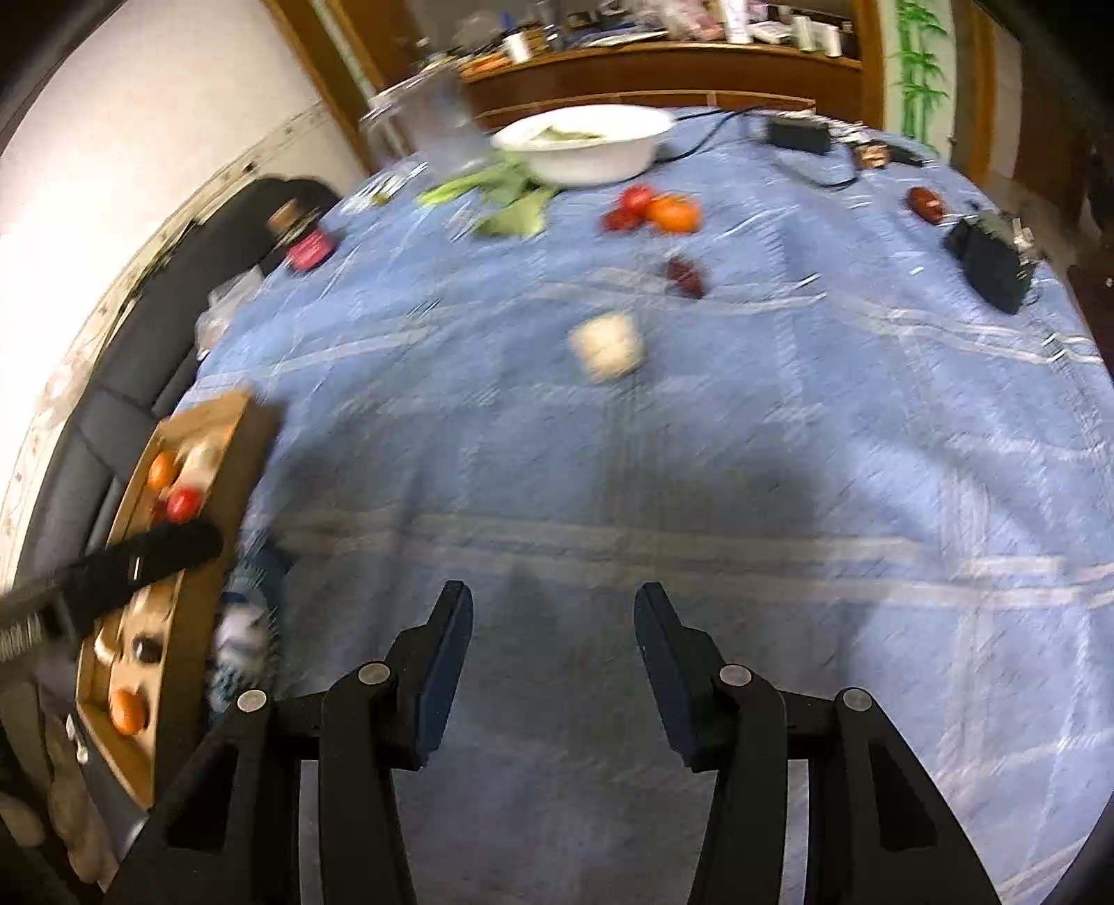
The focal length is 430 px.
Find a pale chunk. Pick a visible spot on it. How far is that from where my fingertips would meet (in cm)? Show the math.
Where the fingertips would meet: pixel (553, 598), depth ≈ 12.9 cm
Pale chunk: pixel (607, 345), depth ≈ 18.4 cm
Forward = object depth − fingertip depth = 18.4 − 12.9 = 5.5 cm
Right of the fingertips ≈ 2.5 cm
Down from the fingertips ≈ -9.7 cm
Distance = √(forward² + right² + down²) = √(5.5² + 2.5² + (-9.7)²) = 11.4 cm
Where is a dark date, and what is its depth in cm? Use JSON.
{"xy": [686, 276], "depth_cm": 20.5}
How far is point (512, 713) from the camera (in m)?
0.142
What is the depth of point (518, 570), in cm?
16.9
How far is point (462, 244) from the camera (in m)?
0.298
